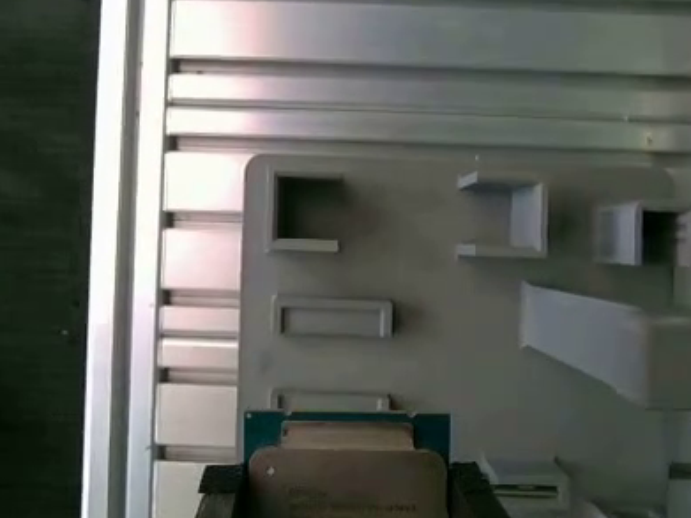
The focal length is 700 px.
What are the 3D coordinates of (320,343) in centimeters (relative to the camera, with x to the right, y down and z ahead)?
(-1.3, 4.2, 35.5)

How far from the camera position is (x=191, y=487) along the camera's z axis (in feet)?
1.185

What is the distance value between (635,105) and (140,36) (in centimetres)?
26.1

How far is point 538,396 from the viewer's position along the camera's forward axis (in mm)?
362

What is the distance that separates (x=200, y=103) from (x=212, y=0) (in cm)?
5.4

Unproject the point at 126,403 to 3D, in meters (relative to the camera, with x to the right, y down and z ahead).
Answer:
(-0.114, 0.075, 0.364)

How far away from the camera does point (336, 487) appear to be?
0.153 metres

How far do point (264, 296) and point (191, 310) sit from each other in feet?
0.131

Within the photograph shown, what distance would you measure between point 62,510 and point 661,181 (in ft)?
3.790

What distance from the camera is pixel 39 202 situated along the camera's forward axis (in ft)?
3.861

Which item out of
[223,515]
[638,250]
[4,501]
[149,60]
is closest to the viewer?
[223,515]

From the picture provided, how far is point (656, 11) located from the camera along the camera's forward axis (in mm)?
370

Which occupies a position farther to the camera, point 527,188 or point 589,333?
point 527,188

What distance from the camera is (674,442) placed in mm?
373

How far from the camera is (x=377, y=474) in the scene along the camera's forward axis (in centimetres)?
15.3

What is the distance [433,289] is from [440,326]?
1.9cm

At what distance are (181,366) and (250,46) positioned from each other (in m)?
0.169

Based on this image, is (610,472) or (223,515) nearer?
(223,515)

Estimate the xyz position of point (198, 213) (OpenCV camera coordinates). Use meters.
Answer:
(-0.077, -0.024, 0.362)

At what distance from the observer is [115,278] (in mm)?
356

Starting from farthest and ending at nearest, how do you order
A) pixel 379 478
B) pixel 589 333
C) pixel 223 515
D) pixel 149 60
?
1. pixel 149 60
2. pixel 589 333
3. pixel 379 478
4. pixel 223 515

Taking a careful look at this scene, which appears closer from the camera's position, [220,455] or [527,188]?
[527,188]

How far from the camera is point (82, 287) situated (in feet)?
3.876
